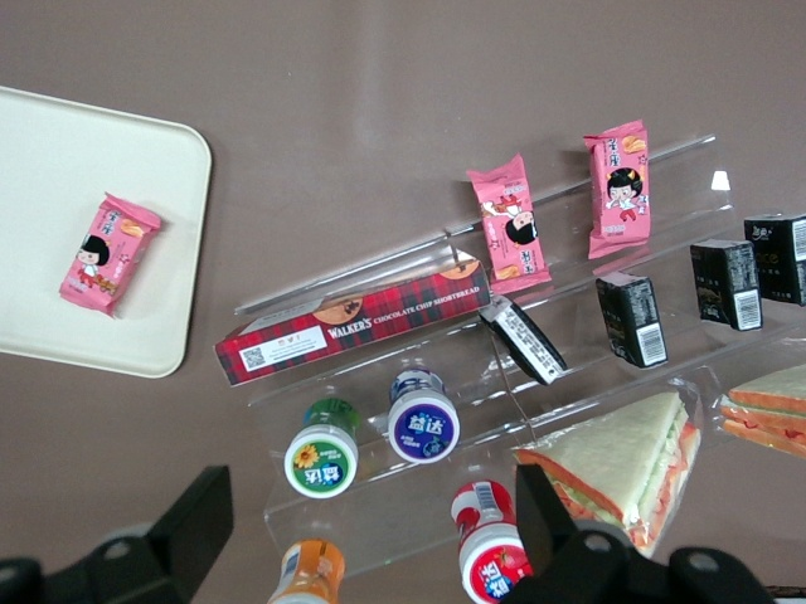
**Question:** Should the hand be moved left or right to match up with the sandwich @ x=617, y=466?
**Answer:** Measured against the claw, the sandwich @ x=617, y=466 lies right.

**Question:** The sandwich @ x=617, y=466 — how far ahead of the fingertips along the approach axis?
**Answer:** Depth-wise, along the approach, the sandwich @ x=617, y=466 lies in front of the fingers by 0.159 m.

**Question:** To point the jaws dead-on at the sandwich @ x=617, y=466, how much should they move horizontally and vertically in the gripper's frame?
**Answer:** The in-plane displacement from the gripper axis to the sandwich @ x=617, y=466 amounts to 0.148 m right and 0.077 m down.

